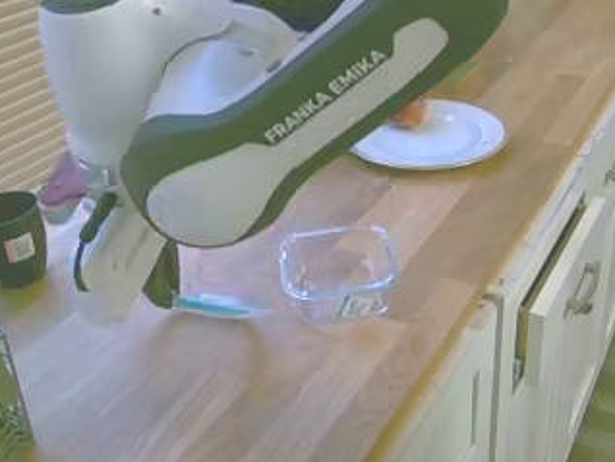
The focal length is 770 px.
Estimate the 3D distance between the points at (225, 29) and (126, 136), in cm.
10.6
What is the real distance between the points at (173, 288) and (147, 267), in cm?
9.7
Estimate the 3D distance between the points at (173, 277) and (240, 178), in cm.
30.9
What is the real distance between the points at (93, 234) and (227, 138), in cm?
18.1
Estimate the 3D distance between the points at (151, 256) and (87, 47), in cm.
21.3
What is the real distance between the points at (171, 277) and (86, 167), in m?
0.182
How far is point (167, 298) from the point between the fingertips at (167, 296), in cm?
1.8
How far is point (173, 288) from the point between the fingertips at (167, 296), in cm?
2.3
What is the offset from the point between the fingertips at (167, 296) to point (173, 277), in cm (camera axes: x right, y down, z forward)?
1.1, -2.3, -2.4
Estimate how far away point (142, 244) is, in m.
0.611
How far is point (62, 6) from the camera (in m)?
0.484
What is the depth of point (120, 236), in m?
0.572
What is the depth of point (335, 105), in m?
0.413
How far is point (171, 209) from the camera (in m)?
0.450
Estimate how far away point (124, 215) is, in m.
0.587
